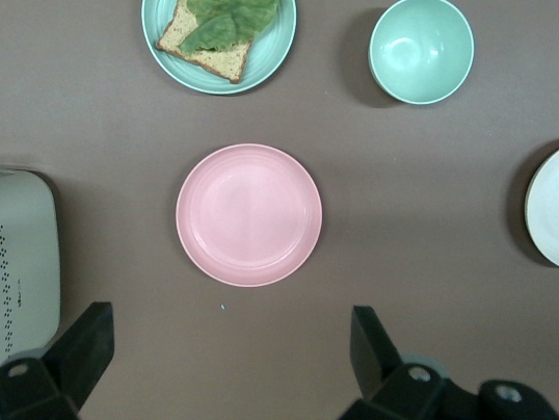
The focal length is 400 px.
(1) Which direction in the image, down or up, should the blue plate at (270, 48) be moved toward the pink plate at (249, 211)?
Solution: down
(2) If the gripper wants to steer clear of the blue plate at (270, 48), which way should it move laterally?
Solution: left
